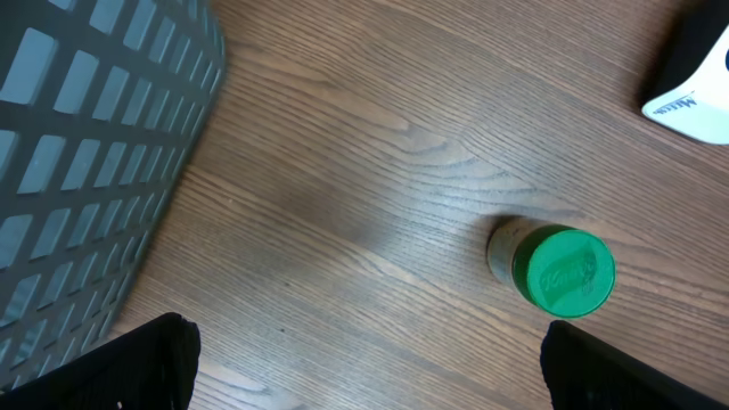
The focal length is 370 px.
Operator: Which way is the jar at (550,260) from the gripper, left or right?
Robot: right
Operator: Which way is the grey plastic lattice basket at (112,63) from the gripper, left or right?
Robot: left
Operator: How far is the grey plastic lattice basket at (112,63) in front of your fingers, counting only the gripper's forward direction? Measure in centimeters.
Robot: 10.7
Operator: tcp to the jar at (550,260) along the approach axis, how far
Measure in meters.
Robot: 0.148
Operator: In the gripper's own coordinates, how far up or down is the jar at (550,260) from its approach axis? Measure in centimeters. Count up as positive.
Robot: -7.8
